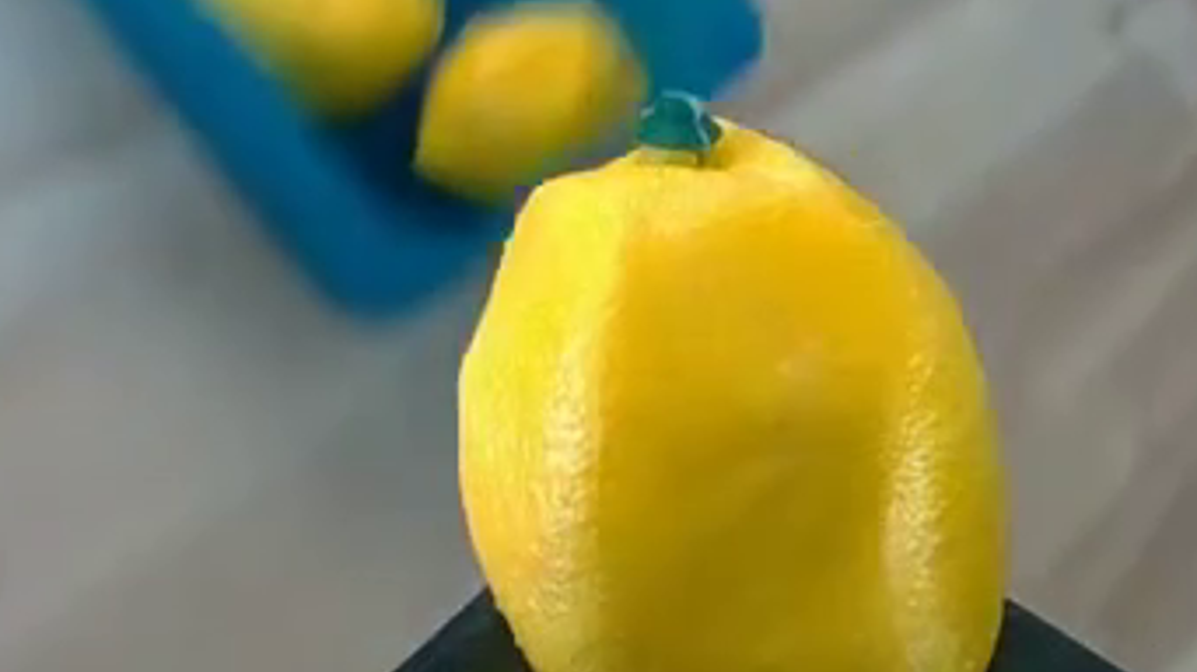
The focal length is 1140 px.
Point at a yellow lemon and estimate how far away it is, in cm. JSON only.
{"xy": [729, 495], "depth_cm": 7.7}
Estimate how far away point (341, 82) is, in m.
0.28
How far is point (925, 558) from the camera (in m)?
0.08
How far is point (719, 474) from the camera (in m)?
0.08
